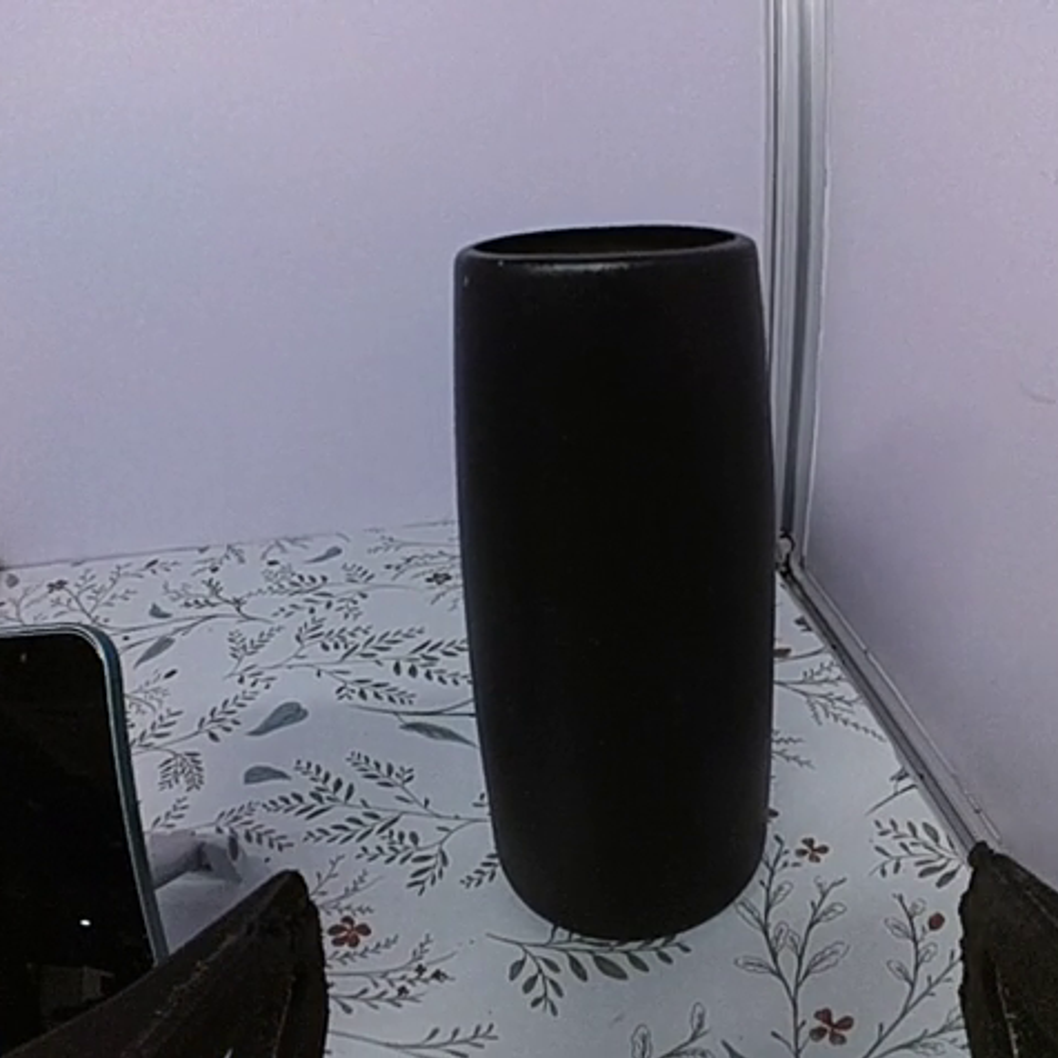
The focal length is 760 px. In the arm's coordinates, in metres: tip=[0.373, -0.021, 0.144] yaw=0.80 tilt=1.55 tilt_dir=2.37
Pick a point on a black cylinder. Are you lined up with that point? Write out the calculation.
Black cylinder: at (619, 579)
Going straight down, the gripper lands: below the image
Error right in the image ~ -0.004 m
Error up in the image ~ 0.088 m
Image right, in the arm's axes = (cos(yaw), sin(yaw)) = (cos(0.80), sin(0.80)) = (0.697, 0.717)
Image up, in the arm's axes = (-sin(yaw), cos(yaw)) = (-0.717, 0.697)
Move = error right * image right + error up * image up = -0.004 * (0.697, 0.717) + 0.088 * (-0.717, 0.697) = (-0.066, 0.058) m
Goal = tip + move = (0.373, -0.021) + (-0.066, 0.058) = (0.307, 0.037) m
Length of the move = sqrt((-0.066)**2 + 0.058**2) = 0.088 m
Lined up (within 0.02 m)? 0.088 >= 0.02, so no
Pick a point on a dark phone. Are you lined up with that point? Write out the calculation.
Dark phone: at (41, 827)
Going straight down, the gripper lands: below the image
Error right in the image ~ -0.152 m
Error up in the image ~ 0.031 m
Image right, in the arm's axes = (cos(yaw), sin(yaw)) = (cos(0.80), sin(0.80)) = (0.697, 0.717)
Image up, in the arm's axes = (-sin(yaw), cos(yaw)) = (-0.717, 0.697)
Move = error right * image right + error up * image up = -0.152 * (0.697, 0.717) + 0.031 * (-0.717, 0.697) = (-0.128, -0.087) m
Goal = tip + move = (0.373, -0.021) + (-0.128, -0.087) = (0.245, -0.108) m
Length of the move = sqrt((-0.128)**2 + (-0.087)**2) = 0.155 m
Lined up (within 0.02 m)? 0.155 >= 0.02, so no
